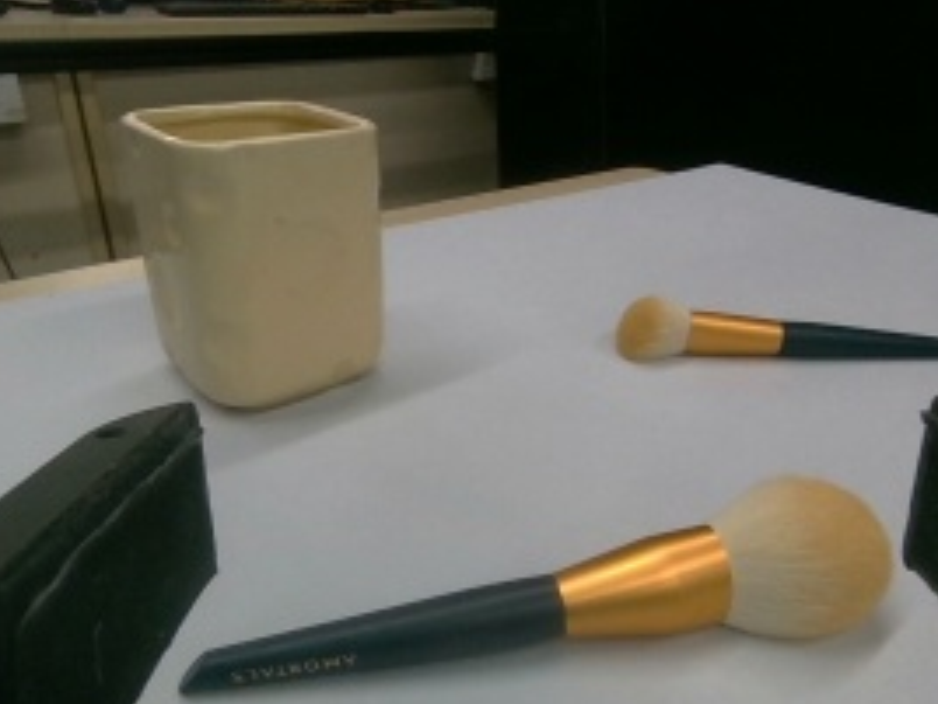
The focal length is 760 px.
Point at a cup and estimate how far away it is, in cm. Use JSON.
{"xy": [253, 173], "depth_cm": 26.5}
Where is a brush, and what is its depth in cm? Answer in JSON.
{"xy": [775, 569], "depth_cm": 20.0}
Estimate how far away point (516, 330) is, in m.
0.393
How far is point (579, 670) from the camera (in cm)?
20.3
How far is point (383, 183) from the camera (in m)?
1.839
